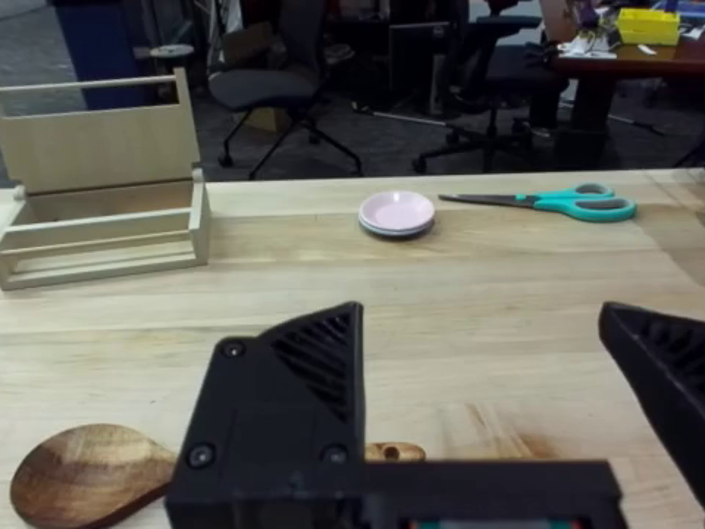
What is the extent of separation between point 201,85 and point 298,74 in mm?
1619

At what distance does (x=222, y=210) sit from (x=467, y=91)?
175.4 centimetres

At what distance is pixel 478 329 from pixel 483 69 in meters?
1.886

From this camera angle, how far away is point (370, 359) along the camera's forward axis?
0.412 m

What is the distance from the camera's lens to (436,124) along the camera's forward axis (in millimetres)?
3113

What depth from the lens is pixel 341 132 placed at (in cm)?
301.1

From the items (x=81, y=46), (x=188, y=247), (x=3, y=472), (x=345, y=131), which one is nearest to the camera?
(x=3, y=472)

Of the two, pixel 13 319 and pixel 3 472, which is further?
pixel 13 319

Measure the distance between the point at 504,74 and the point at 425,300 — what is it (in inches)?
75.01

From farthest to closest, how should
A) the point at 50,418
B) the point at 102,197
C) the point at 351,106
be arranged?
the point at 351,106, the point at 102,197, the point at 50,418

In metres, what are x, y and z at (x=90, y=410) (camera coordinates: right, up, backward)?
(-0.184, -0.103, -0.380)

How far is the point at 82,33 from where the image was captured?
2362 mm

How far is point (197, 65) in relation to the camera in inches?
128.26

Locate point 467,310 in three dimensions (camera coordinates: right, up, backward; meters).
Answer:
(0.099, -0.040, -0.454)

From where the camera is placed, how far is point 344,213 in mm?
596

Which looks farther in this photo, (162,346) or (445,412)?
(162,346)

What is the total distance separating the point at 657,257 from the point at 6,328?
0.590 meters

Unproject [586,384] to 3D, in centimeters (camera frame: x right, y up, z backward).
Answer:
(17.1, -8.7, -38.4)

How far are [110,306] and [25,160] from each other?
8.14 inches

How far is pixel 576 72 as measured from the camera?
70.69 inches

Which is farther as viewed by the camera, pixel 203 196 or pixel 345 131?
pixel 345 131

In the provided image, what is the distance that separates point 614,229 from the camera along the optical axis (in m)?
0.551

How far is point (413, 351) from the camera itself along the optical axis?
16.41 inches
